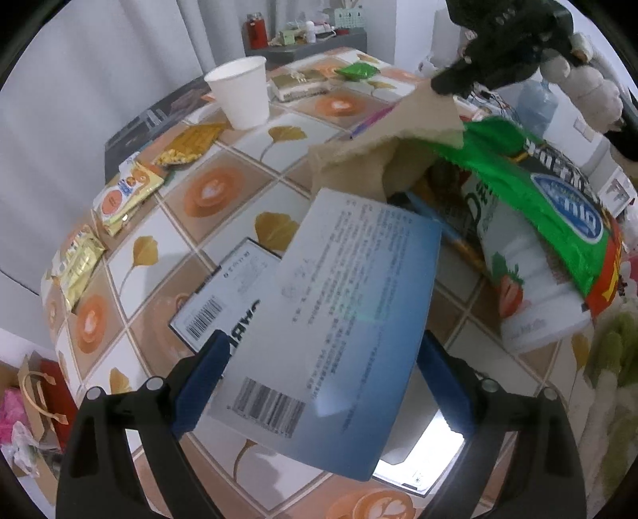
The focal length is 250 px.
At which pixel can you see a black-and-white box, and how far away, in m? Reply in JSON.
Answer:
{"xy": [223, 296], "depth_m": 0.140}

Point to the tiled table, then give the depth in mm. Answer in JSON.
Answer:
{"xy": [207, 188], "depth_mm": 220}

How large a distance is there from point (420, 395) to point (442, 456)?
4.9cm

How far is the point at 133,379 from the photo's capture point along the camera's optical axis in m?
0.143

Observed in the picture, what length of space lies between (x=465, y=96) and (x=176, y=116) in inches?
56.57

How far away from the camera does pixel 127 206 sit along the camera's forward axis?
208 millimetres

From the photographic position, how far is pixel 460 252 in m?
0.167

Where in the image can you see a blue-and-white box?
(339, 319)

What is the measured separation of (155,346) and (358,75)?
43.0 cm

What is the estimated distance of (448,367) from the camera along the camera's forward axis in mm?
77

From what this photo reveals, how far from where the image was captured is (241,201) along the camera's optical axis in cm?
20.6

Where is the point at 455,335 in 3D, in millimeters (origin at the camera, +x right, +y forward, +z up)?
(90, 142, -44)

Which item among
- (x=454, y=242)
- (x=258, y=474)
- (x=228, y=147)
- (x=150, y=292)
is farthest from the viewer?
(x=228, y=147)

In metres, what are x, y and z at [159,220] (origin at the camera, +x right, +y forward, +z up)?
(-0.164, 0.210, 0.050)

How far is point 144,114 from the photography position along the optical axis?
49.4 centimetres

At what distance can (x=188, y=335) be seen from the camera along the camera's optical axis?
0.430ft

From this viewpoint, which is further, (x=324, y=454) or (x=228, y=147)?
(x=228, y=147)

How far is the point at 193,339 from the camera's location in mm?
130

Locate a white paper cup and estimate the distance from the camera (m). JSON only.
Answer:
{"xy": [239, 96], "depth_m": 0.211}

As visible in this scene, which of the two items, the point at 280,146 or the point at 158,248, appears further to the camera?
the point at 280,146

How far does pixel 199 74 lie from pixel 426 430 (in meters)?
1.031
